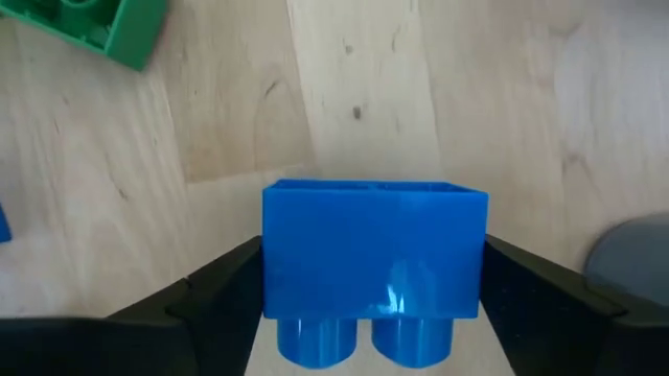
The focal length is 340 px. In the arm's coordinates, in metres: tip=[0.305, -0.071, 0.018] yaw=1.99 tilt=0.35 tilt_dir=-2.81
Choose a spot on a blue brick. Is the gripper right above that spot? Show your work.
Blue brick: at (373, 260)
Where the gripper would land: (368, 246)
Gap right in the picture ~ 0.000 m
Gap up in the picture ~ -0.001 m
Picture right, in the arm's axes = (cos(yaw), sin(yaw)) = (cos(1.99), sin(1.99)) = (-0.407, 0.913)
Picture up, in the arm's axes = (-sin(yaw), cos(yaw)) = (-0.913, -0.407)
Move = gap right * picture right + gap up * picture up = 0.000 * (-0.407, 0.913) + (-0.001) * (-0.913, -0.407) = (0.001, 0.000) m
Target = tip + move = (0.305, -0.071) + (0.001, 0.000) = (0.306, -0.071) m
Length of the move = sqrt(0.001**2 + 0.000**2) = 0.001 m
Lined up (within 0.02 m)? 0.001 < 0.02, so yes
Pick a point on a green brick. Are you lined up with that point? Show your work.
Green brick: at (90, 25)
Where the gripper would land: (368, 246)
Gap right in the picture ~ -0.085 m
Gap up in the picture ~ 0.067 m
Picture right, in the arm's axes = (cos(yaw), sin(yaw)) = (cos(1.99), sin(1.99)) = (-0.407, 0.913)
Picture up, in the arm's axes = (-sin(yaw), cos(yaw)) = (-0.913, -0.407)
Move = gap right * picture right + gap up * picture up = -0.085 * (-0.407, 0.913) + 0.067 * (-0.913, -0.407) = (-0.027, -0.105) m
Target = tip + move = (0.305, -0.071) + (-0.027, -0.105) = (0.278, -0.176) m
Length of the move = sqrt((-0.027)**2 + (-0.105)**2) = 0.108 m
Lined up (within 0.02 m)? 0.108 >= 0.02, so no
